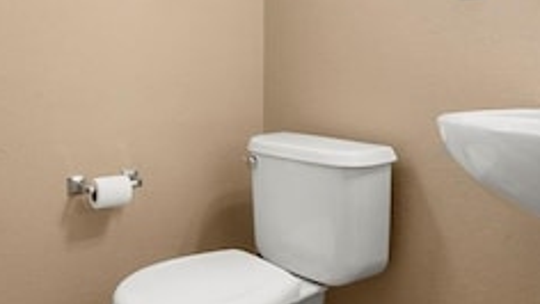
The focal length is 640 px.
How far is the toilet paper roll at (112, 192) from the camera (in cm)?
169.6
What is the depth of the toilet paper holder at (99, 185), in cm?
172.0
